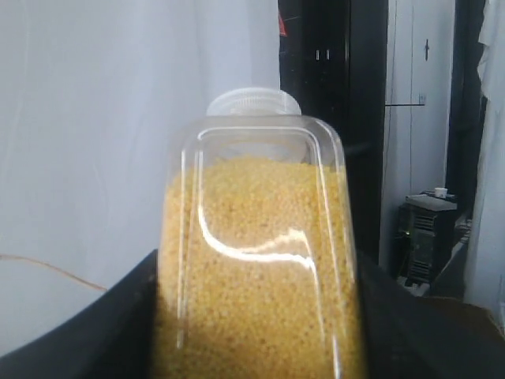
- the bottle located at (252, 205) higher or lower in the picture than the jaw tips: Higher.
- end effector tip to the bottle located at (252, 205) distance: 28 mm.
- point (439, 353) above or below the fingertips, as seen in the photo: Below.
